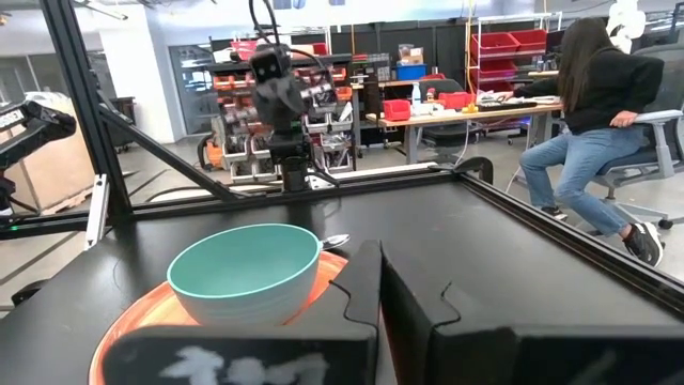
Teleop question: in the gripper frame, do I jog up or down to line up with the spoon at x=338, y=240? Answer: down
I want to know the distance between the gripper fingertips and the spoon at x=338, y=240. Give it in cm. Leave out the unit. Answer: 40.0
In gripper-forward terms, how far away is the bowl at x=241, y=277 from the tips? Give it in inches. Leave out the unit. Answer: 9.5
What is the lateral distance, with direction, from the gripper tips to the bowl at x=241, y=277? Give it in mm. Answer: 129 to the left
